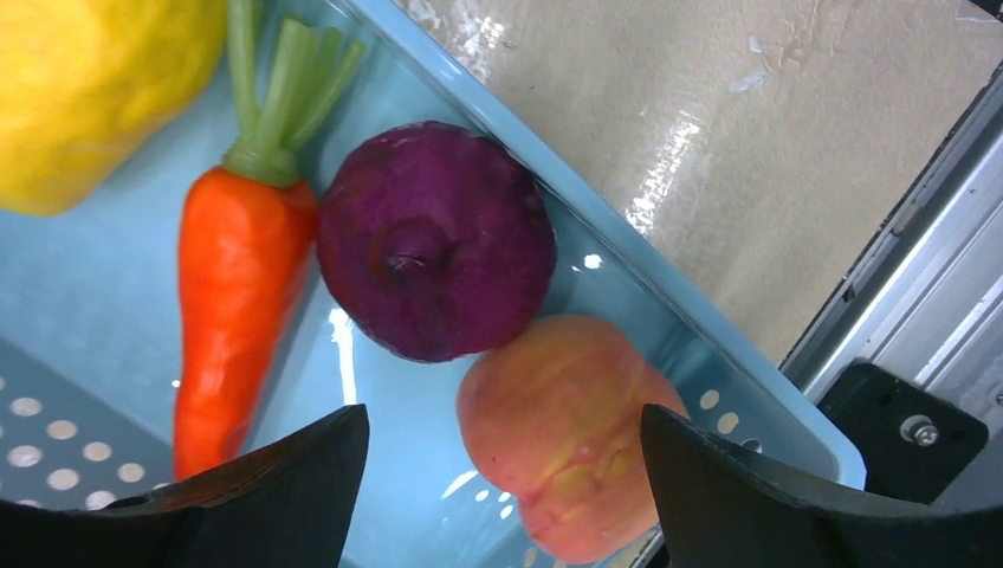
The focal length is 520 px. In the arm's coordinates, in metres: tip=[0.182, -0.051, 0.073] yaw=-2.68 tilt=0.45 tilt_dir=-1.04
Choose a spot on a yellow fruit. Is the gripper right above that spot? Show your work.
Yellow fruit: at (109, 62)
Going straight down, the gripper lands at: (503, 391)
Offset right in the picture ≈ -0.100 m
Offset up in the picture ≈ 0.095 m
Picture right, in the arm's axes = (cos(yaw), sin(yaw)) = (cos(-2.68), sin(-2.68)) = (-0.895, -0.445)
Picture up, in the arm's axes = (-sin(yaw), cos(yaw)) = (0.445, -0.895)
Move = offset right × picture right + offset up × picture up = -0.100 × (-0.895, -0.445) + 0.095 × (0.445, -0.895) = (0.132, -0.041) m
Target = tip + move = (0.182, -0.051) + (0.132, -0.041) = (0.314, -0.092) m
Length of the move = √(0.132² + (-0.041)²) = 0.138 m
Lined up (within 0.02 m)? 0.138 ≥ 0.02, so no
